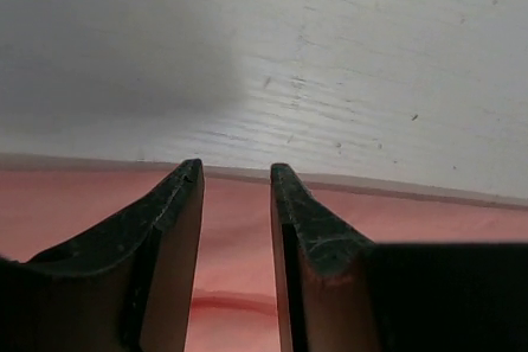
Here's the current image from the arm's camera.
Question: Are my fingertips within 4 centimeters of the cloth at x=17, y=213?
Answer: No.

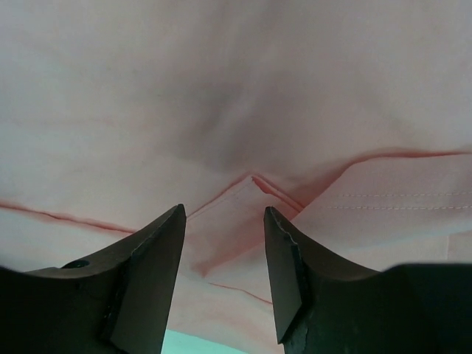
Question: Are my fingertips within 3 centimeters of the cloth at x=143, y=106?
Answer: No.

